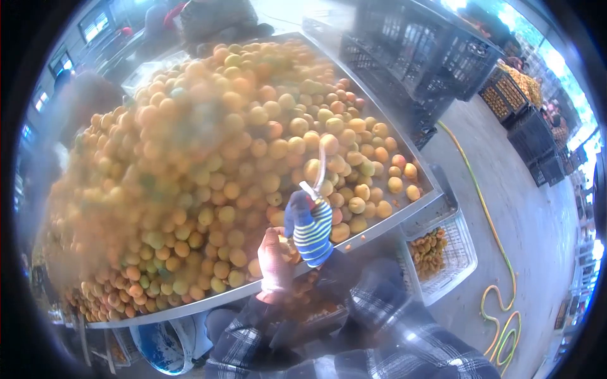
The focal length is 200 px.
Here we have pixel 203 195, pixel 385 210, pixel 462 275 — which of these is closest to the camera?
pixel 203 195

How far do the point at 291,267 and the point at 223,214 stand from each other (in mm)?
208

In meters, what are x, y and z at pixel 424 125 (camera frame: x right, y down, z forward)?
(0.526, -0.332, 0.754)

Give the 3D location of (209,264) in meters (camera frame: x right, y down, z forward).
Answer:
(-0.255, 0.171, 0.416)

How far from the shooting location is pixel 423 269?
739 mm

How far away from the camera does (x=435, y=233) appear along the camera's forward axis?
2.451ft

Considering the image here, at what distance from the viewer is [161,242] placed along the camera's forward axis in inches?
14.36

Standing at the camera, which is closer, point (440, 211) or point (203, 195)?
point (203, 195)

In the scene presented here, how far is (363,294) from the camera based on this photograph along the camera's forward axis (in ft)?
0.97

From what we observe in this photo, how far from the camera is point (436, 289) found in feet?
1.93

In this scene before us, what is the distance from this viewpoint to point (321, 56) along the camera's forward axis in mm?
642

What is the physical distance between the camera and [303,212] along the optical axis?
278mm

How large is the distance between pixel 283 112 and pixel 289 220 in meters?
0.27

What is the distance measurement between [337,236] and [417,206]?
0.23m

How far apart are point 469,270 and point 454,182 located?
2.198 feet

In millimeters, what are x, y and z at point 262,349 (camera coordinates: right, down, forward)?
(-100, 312, 294)

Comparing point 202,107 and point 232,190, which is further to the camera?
point 232,190

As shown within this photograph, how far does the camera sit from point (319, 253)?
30.2 cm

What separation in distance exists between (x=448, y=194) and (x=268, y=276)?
0.77 m

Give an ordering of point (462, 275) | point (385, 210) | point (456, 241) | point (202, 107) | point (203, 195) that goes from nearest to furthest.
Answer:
point (202, 107), point (203, 195), point (385, 210), point (462, 275), point (456, 241)

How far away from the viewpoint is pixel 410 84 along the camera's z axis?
46.8cm

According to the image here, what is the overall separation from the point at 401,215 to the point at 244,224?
15.29 inches
